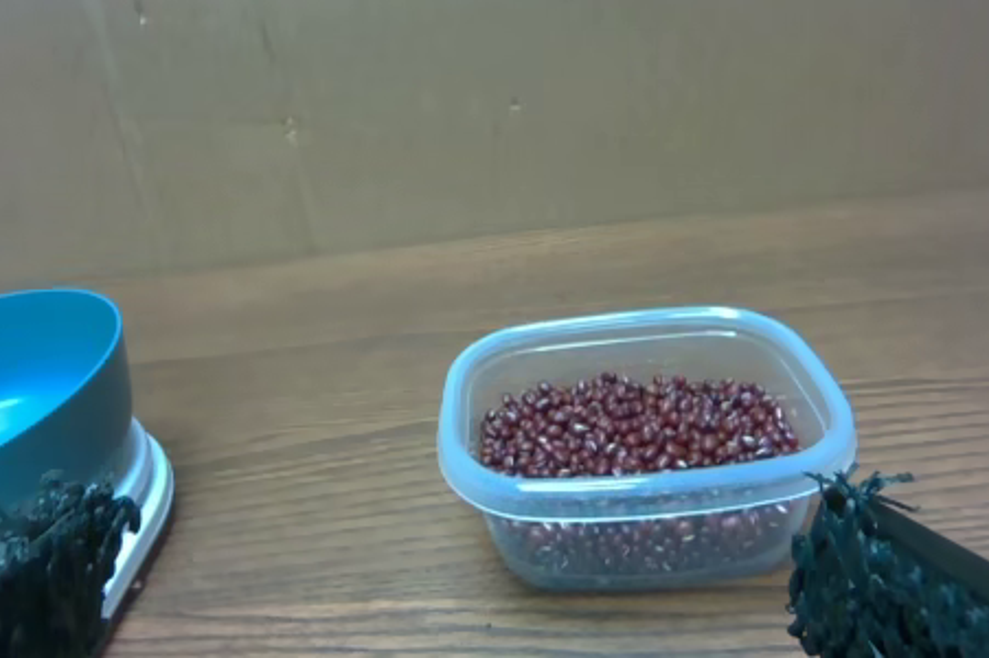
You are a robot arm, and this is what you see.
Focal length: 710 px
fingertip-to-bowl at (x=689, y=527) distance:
18.8 cm.
